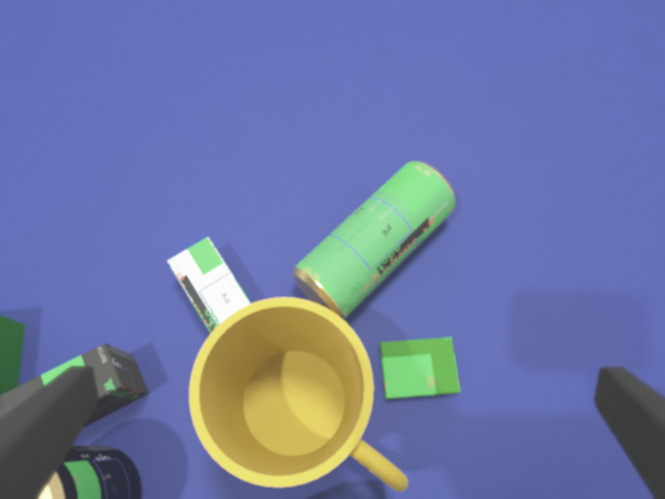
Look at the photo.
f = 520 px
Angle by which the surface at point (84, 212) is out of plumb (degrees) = 90°
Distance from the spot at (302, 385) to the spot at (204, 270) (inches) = 4.4 inches
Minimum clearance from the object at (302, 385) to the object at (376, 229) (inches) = 0.8 inches
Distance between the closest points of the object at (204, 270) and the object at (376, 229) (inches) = 1.5 inches
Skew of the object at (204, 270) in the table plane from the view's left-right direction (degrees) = 56°
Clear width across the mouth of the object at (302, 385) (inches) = 3.4 inches
